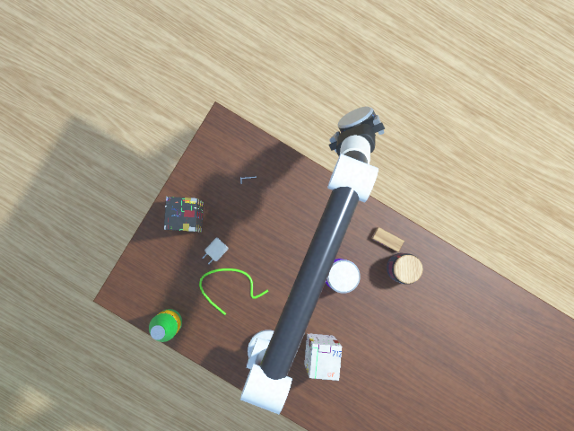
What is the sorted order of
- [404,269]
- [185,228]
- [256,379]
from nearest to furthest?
[256,379]
[185,228]
[404,269]

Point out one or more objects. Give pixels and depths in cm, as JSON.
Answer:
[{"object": "bottle", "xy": [165, 325], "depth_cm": 184.5}, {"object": "can", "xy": [343, 276], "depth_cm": 193.9}]

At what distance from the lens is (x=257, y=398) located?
5.215 ft

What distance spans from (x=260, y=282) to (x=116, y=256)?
878 mm

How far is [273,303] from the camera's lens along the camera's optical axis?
204.2 centimetres

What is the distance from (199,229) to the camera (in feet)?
6.407

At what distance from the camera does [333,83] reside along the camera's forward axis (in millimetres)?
2814

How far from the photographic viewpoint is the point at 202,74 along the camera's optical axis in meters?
2.801

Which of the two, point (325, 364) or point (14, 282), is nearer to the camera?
point (325, 364)

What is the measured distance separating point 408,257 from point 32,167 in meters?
1.378

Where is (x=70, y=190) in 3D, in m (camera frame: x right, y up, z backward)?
(-0.686, 0.078, -2.778)

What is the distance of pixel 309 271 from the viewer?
162.3 cm

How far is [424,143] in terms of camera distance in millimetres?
2819

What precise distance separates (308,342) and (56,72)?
1363 millimetres

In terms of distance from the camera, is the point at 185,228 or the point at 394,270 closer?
the point at 185,228

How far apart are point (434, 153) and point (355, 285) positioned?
1.001 metres

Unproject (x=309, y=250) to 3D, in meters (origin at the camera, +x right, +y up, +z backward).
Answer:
(0.043, -0.065, -1.639)

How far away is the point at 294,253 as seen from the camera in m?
2.047
